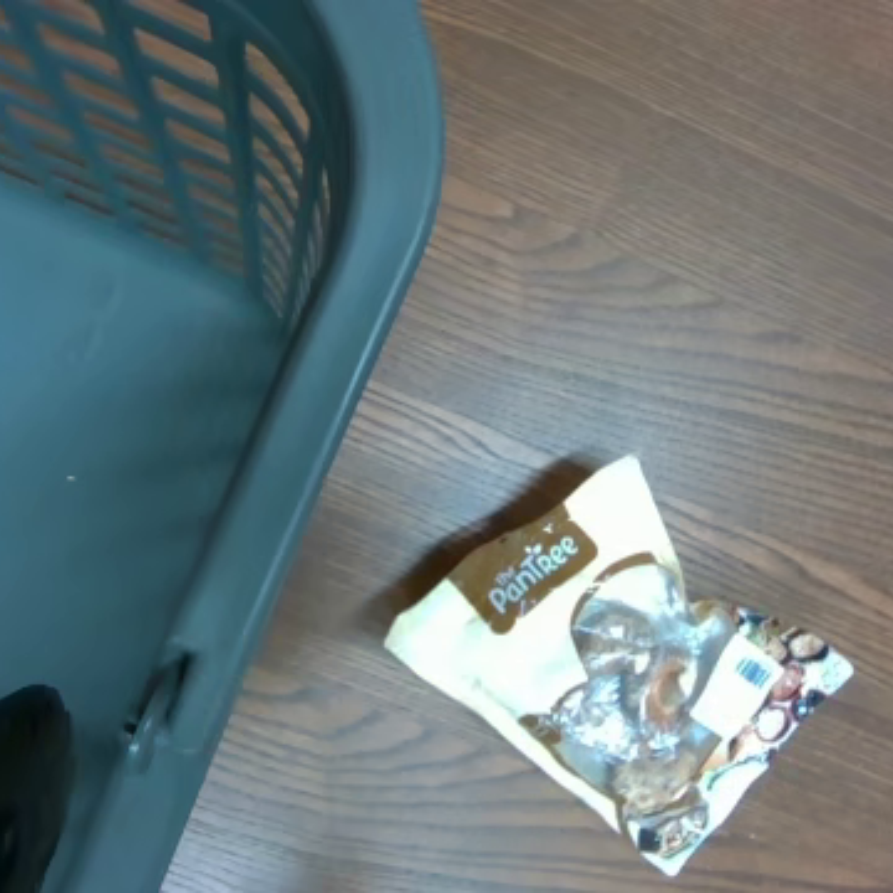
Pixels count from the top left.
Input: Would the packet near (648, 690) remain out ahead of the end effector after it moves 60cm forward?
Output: no
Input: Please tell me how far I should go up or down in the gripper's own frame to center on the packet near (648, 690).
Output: down by 22.3cm
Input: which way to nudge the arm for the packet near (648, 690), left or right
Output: right
